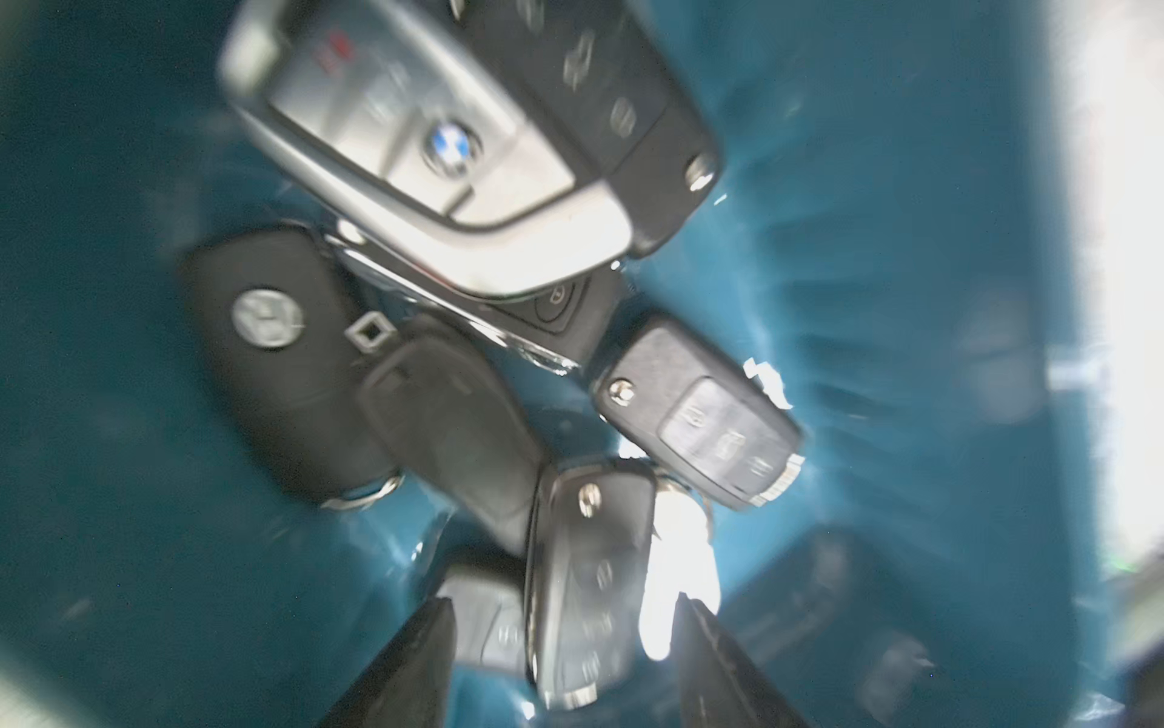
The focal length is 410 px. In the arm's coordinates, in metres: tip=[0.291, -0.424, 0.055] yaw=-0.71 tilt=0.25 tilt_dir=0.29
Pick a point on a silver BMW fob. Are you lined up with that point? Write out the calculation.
Silver BMW fob: pixel (428, 138)
Going straight down, the gripper lands at: (563, 581)
Error right in the picture ≈ -0.025 m
Error up in the picture ≈ 0.095 m
Picture right, in the arm's axes = (cos(yaw), sin(yaw)) = (cos(-0.71), sin(-0.71)) = (0.758, -0.652)
Picture up, in the arm's axes = (-sin(yaw), cos(yaw)) = (0.652, 0.758)
Move = error right × picture right + error up × picture up = -0.025 × (0.758, -0.652) + 0.095 × (0.652, 0.758) = (0.043, 0.088) m
Target = tip + move = (0.291, -0.424) + (0.043, 0.088) = (0.334, -0.336) m
Length of the move = √(0.043² + 0.088²) = 0.098 m
Lined up (within 0.02 m)? 0.098 ≥ 0.02, so no
